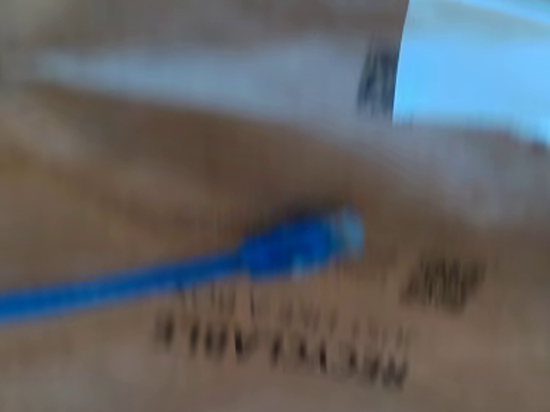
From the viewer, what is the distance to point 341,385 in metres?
0.35

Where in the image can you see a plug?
[306, 241]

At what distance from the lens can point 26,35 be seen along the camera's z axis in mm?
312

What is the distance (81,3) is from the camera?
310mm

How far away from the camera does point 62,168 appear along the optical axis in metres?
0.32
